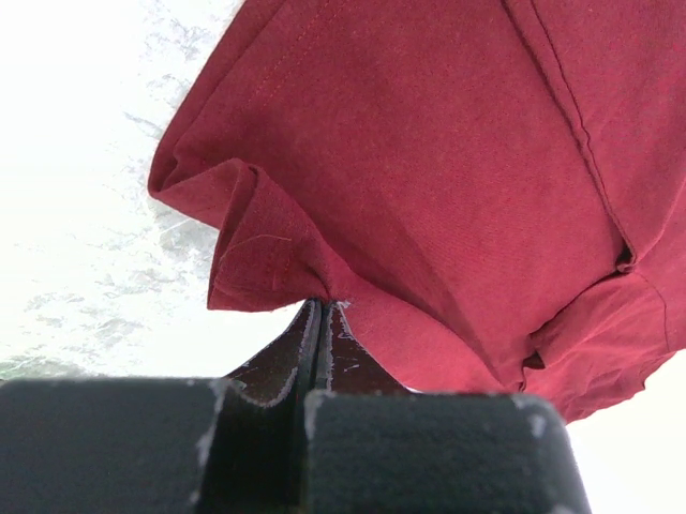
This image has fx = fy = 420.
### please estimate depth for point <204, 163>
19 centimetres

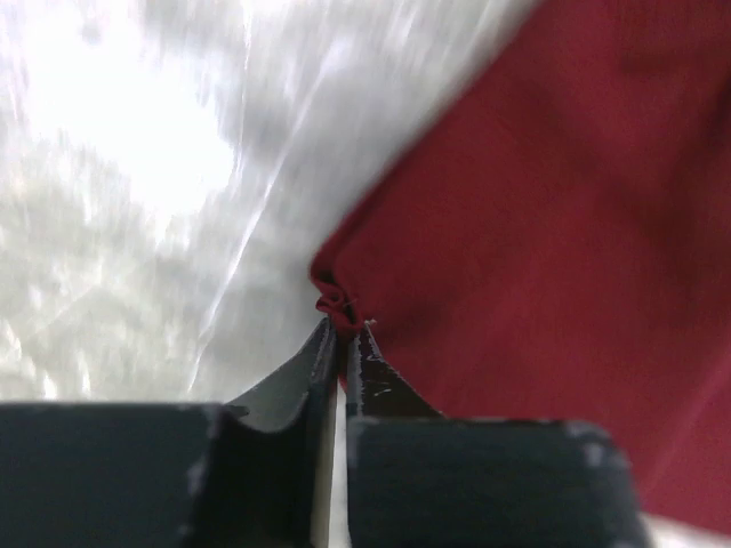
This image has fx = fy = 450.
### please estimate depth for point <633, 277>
16 centimetres

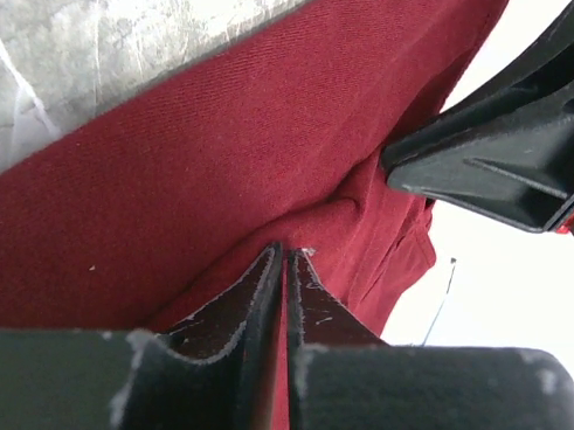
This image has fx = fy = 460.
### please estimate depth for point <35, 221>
7 centimetres

